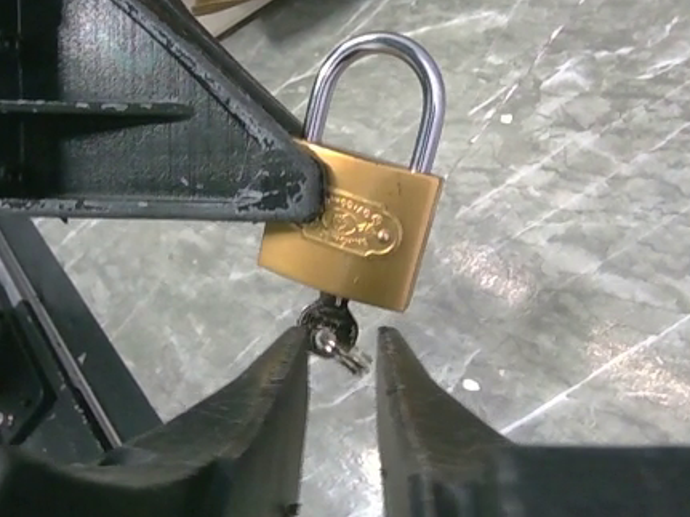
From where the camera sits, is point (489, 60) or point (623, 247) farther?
point (489, 60)

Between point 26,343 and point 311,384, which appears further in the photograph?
point 26,343

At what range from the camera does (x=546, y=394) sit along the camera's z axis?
26.3 centimetres

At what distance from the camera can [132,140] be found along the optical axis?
14.4 centimetres

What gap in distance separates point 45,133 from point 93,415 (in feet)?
1.032

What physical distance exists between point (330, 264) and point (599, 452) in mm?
106

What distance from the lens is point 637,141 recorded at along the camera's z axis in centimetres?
28.6

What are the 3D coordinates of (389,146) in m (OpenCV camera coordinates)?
(0.026, -0.066, 0.369)

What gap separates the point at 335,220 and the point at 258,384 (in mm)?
45

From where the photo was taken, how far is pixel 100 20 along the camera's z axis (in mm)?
143

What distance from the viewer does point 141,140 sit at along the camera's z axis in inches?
5.63

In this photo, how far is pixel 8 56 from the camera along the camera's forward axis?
0.144 meters

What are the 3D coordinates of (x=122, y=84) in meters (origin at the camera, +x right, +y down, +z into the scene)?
(-0.050, -0.039, 0.143)

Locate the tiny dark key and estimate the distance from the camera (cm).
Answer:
(333, 335), 14.9 cm

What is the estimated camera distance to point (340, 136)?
394 mm

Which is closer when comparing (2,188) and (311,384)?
(2,188)

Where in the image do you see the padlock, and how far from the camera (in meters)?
(349, 236), 0.137 meters

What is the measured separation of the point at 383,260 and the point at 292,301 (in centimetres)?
23.0

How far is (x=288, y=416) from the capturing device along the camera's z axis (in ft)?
0.384
